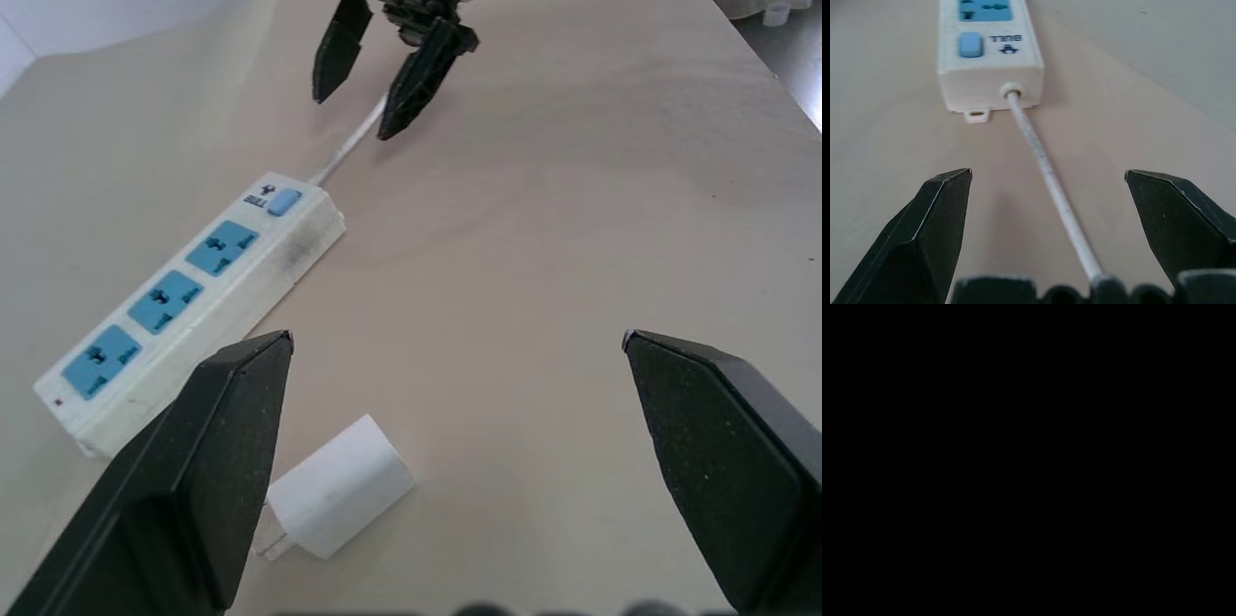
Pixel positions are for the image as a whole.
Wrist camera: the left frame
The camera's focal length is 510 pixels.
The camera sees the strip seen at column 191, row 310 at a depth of 26 centimetres.
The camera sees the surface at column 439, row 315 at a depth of 25 centimetres.
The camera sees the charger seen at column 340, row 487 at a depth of 18 centimetres.
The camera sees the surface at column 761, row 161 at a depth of 25 centimetres.
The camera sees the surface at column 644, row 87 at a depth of 31 centimetres.
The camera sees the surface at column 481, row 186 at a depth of 30 centimetres.
